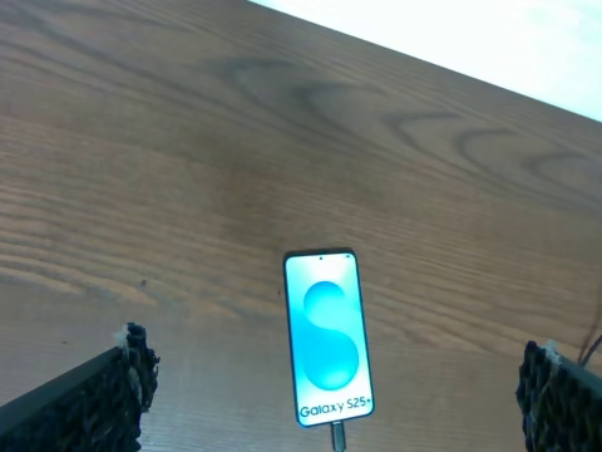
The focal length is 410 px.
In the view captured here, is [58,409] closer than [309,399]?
Yes

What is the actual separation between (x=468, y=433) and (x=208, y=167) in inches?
14.93

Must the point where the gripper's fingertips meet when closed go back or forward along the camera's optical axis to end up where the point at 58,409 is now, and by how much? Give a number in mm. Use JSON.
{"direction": "back", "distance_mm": 22}

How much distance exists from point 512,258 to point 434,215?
11.2 cm

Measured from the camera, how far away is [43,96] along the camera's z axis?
403 millimetres

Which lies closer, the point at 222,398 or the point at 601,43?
the point at 222,398

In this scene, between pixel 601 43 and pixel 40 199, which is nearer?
pixel 40 199

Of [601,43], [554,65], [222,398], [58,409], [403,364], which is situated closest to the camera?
[58,409]

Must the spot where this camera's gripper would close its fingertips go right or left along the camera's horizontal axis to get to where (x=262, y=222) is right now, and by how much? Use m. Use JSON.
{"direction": "left", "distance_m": 0.046}

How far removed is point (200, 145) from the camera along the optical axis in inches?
16.59

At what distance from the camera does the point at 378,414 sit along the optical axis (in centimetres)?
38.9

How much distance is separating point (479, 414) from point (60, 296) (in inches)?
16.37

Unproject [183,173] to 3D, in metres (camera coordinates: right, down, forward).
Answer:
(-0.113, -0.051, 0.411)

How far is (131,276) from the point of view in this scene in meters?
0.377

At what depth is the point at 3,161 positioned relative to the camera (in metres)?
0.381

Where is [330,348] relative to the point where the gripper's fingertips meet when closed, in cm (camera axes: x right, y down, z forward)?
(2.0, 8.3, 29.4)

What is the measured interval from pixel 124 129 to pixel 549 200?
506mm

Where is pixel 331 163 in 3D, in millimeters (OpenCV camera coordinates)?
(35, -68, 447)

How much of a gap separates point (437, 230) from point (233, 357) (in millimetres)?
256

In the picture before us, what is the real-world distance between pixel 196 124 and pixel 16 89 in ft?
0.520

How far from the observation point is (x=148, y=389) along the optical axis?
103 millimetres

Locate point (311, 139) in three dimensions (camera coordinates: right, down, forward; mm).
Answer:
(13, -94, 450)

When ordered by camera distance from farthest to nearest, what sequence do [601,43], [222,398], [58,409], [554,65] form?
[554,65] → [601,43] → [222,398] → [58,409]

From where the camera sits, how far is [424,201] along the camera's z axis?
460 mm

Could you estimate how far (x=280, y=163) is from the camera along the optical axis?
0.435 m

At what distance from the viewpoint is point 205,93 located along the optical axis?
1.435 ft

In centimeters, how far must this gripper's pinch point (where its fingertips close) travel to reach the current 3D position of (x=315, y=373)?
30.4
